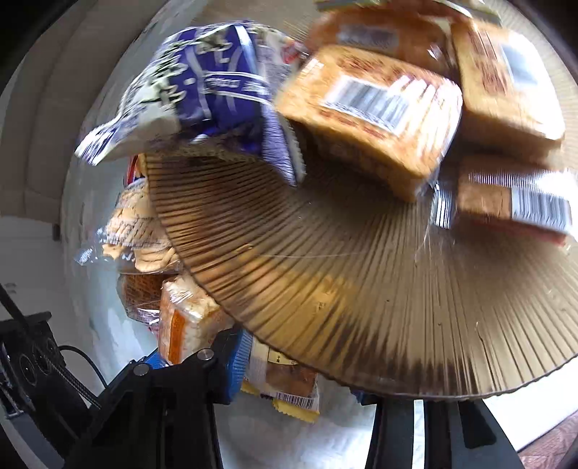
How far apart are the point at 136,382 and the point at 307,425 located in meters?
0.127

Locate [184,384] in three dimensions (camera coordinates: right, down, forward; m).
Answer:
(-0.042, 0.053, 0.069)

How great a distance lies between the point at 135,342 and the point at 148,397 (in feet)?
0.843

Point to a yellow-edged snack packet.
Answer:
(285, 389)

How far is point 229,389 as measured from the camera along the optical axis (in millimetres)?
75

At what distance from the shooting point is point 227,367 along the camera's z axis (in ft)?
0.271

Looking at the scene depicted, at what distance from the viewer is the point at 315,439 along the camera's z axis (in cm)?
12.6

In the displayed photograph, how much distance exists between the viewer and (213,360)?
3.30 inches

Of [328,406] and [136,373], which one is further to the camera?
[328,406]

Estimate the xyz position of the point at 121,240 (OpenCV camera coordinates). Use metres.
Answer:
(-0.103, -0.006, 0.108)

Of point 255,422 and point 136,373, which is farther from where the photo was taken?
point 255,422

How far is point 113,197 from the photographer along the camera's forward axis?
27.0 cm

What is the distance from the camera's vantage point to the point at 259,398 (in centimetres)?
14.7

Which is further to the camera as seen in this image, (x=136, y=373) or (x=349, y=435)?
(x=349, y=435)

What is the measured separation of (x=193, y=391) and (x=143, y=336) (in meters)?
0.229

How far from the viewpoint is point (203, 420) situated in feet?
0.180

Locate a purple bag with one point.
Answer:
(202, 86)

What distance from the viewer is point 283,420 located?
0.138 metres
